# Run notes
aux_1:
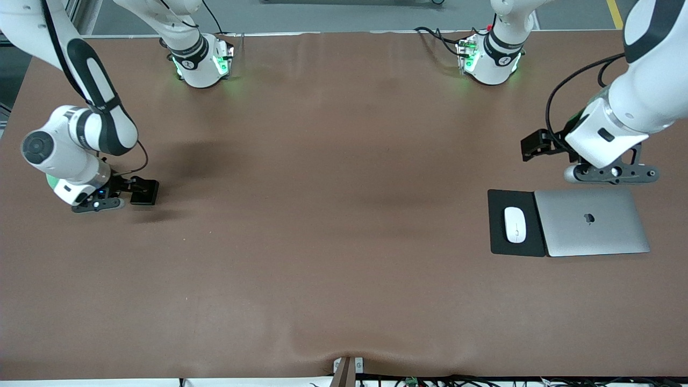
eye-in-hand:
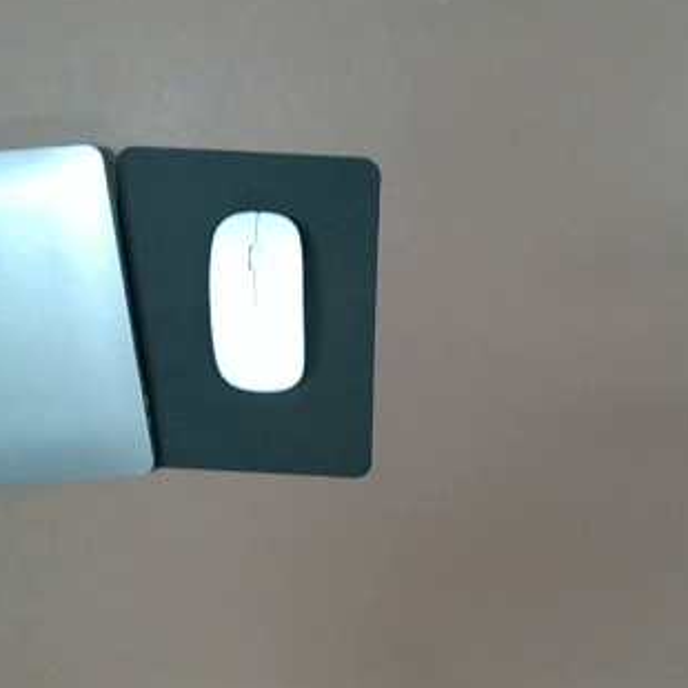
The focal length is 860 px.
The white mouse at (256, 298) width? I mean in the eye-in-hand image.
~5.9 centimetres.

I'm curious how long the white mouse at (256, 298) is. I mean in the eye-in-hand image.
~11.4 centimetres.

